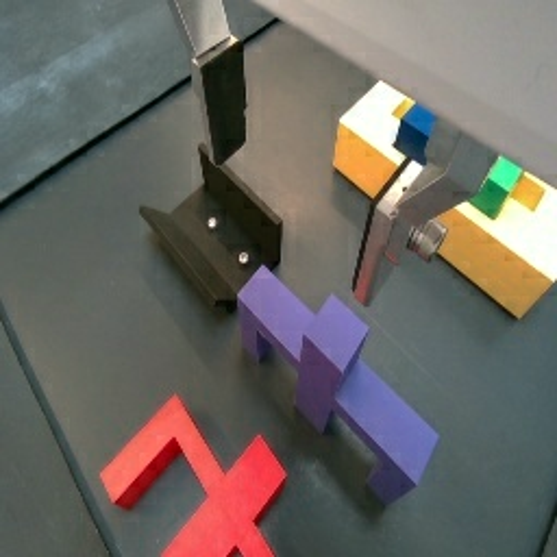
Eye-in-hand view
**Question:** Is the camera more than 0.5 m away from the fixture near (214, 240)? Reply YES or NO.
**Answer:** NO

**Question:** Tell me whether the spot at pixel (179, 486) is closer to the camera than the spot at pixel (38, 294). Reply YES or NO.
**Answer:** YES

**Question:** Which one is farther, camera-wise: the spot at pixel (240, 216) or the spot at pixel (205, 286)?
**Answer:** spot at pixel (240, 216)

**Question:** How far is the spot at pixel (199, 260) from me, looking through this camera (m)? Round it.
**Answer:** 0.34

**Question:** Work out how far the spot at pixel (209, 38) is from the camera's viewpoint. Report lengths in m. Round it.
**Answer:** 0.14

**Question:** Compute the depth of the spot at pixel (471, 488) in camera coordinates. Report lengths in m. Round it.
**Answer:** 0.27

